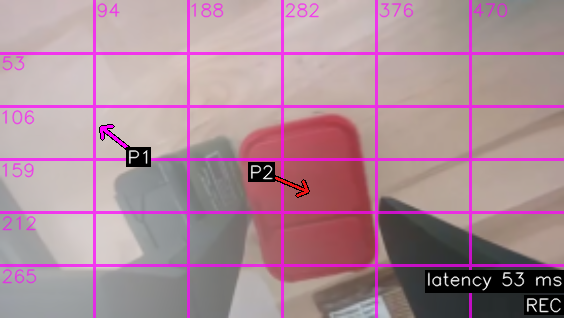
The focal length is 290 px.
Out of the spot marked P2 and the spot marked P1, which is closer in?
Closer: the spot marked P2

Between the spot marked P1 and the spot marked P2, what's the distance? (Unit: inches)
Approximately 6.5 inches.

